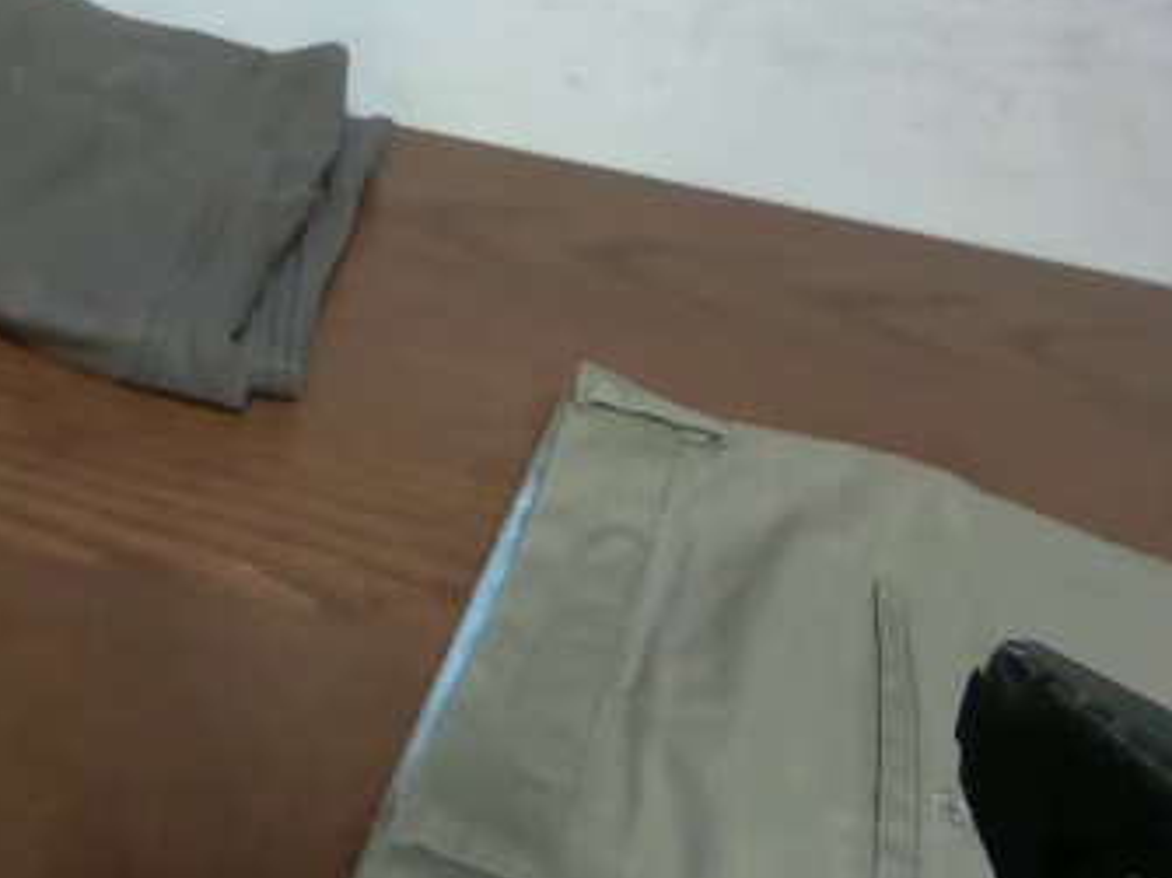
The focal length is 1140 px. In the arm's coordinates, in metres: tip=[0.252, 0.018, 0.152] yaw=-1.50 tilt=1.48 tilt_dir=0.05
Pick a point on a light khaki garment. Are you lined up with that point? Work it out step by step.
Light khaki garment: at (680, 771)
Spot straight below the gripper: below the image
Offset right in the image ≈ 0.099 m
Offset up in the image ≈ 0.123 m
Image right, in the arm's axes = (cos(yaw), sin(yaw)) = (cos(-1.50), sin(-1.50)) = (0.071, -0.997)
Image up, in the arm's axes = (-sin(yaw), cos(yaw)) = (0.997, 0.071)
Move = offset right × image right + offset up × image up = 0.099 × (0.071, -0.997) + 0.123 × (0.997, 0.071) = (0.130, -0.090) m
Goal = tip + move = (0.252, 0.018) + (0.130, -0.090) = (0.382, -0.072) m
Length of the move = √(0.130² + (-0.090)²) = 0.158 m
Lined up (within 0.02 m)? 0.158 ≥ 0.02, so no
